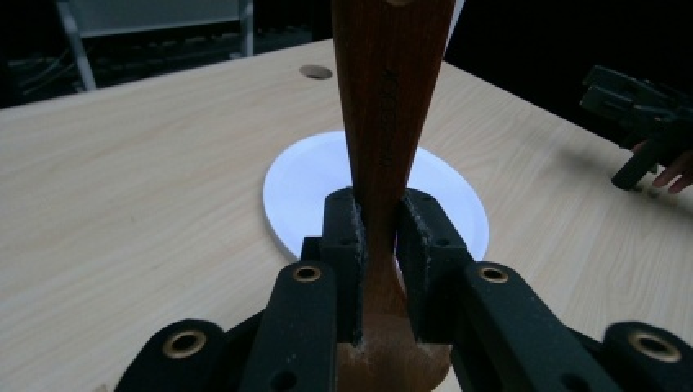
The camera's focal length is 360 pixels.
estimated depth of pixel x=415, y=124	0.084 m
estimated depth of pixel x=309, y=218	0.299 m
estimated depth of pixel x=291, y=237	0.278 m
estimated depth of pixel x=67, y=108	0.364 m
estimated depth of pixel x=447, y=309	0.080 m
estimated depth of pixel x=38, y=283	0.228 m
